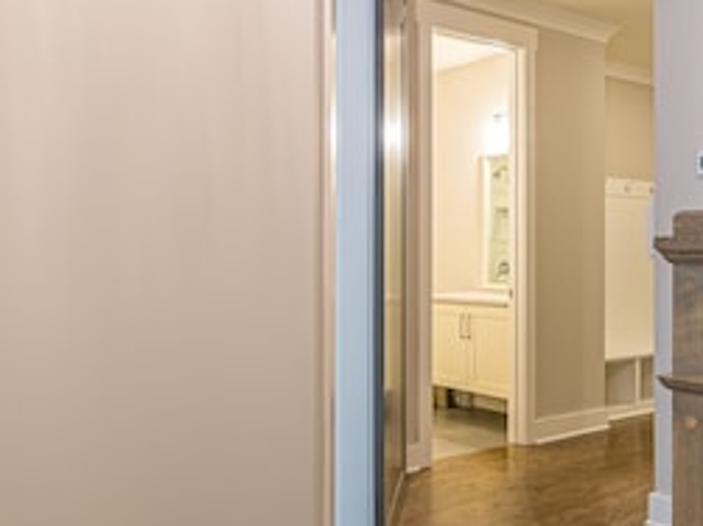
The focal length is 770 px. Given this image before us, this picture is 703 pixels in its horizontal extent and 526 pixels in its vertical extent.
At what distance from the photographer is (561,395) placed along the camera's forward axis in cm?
471

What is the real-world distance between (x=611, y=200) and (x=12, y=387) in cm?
460

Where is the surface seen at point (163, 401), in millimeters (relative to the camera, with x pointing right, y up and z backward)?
(-375, -289, -1702)

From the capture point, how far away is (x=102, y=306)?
1634 mm

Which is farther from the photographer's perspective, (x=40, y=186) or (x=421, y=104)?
(x=421, y=104)

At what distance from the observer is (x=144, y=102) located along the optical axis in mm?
1678

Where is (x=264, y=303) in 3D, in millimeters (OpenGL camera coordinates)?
(-184, -92, -1833)

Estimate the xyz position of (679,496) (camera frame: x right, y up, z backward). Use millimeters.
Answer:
(502, -356, -1115)

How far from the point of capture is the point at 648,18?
185 inches

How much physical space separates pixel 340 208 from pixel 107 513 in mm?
1669

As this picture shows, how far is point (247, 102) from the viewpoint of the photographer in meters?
1.80

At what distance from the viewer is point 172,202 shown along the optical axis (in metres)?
1.71

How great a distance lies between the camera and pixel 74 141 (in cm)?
160

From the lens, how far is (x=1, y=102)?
1.53 meters

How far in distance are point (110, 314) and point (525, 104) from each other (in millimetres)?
3436

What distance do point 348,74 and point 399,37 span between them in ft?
1.36

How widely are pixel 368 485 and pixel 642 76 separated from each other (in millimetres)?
4096

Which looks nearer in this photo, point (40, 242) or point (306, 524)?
point (40, 242)

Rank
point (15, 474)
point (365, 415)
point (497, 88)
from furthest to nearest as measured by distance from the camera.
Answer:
point (497, 88), point (365, 415), point (15, 474)

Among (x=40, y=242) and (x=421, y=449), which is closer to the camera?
(x=40, y=242)

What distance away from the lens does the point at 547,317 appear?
15.3 feet

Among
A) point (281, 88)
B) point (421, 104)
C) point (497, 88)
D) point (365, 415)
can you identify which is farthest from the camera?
point (497, 88)

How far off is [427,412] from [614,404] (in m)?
1.77
